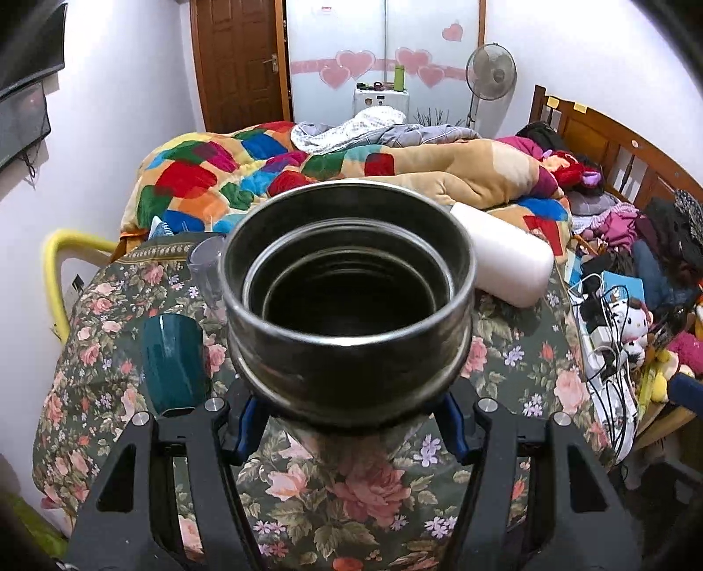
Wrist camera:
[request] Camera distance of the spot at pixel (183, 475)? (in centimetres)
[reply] The camera is 16.9 centimetres from the spot at pixel (183, 475).
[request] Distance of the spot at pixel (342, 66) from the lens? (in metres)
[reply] Around 1.509 metres.
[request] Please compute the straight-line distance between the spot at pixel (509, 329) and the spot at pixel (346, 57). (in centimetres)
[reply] approx 208.3 centimetres
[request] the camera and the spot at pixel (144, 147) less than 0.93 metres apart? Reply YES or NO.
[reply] NO.
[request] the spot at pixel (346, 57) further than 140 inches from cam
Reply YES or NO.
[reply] NO.
